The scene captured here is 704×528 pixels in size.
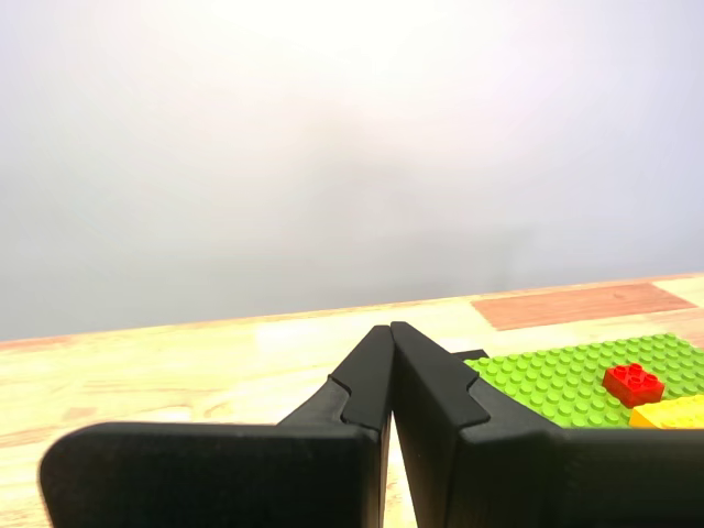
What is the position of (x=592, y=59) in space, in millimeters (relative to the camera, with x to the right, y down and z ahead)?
(572, -478, 1007)

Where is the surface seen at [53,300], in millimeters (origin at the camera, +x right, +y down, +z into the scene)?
(-648, 83, 940)

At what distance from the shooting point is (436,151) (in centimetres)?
100.6

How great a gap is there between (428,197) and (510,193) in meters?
0.221

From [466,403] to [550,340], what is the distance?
453 mm

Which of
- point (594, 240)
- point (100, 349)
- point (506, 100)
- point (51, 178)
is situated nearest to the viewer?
point (100, 349)

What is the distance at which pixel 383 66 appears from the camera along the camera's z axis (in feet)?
3.011

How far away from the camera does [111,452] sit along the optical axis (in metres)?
0.035

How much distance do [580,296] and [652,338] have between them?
0.109m

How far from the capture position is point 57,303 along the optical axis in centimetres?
94.4

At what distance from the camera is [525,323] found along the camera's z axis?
19.66 inches

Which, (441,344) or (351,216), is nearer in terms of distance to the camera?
(441,344)

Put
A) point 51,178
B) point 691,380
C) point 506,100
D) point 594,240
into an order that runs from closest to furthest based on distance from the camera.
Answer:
point 691,380 < point 51,178 < point 506,100 < point 594,240

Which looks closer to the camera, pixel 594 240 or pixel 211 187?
pixel 211 187

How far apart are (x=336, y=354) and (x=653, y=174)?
114.5cm

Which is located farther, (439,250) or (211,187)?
(439,250)

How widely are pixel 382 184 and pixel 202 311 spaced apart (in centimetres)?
51.6

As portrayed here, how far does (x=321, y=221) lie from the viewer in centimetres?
100.7

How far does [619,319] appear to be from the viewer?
0.511 meters

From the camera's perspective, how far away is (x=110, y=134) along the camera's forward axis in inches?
33.59

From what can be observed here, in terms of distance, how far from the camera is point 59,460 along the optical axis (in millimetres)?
36

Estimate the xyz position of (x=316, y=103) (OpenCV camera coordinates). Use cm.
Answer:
(-6.9, -33.8, 91.6)

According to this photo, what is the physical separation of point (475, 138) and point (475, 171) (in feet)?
0.255
